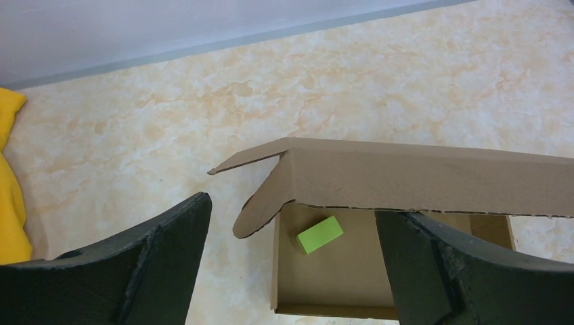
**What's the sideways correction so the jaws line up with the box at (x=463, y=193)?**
68 millimeters to the right.

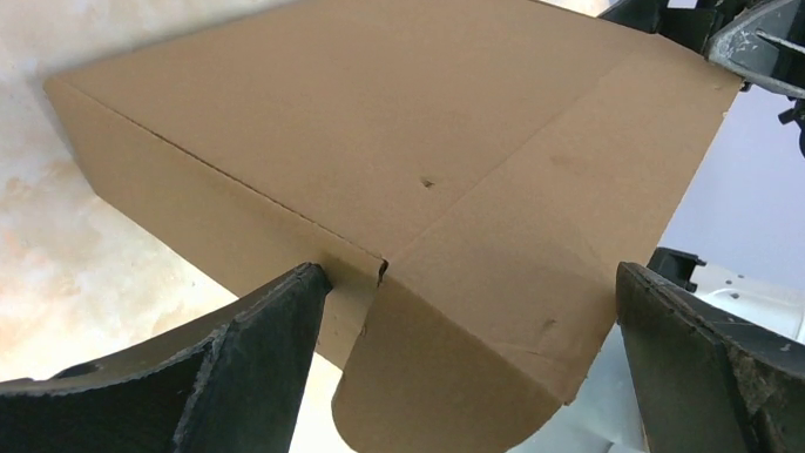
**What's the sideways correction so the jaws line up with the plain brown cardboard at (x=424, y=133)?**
17 millimeters to the left.

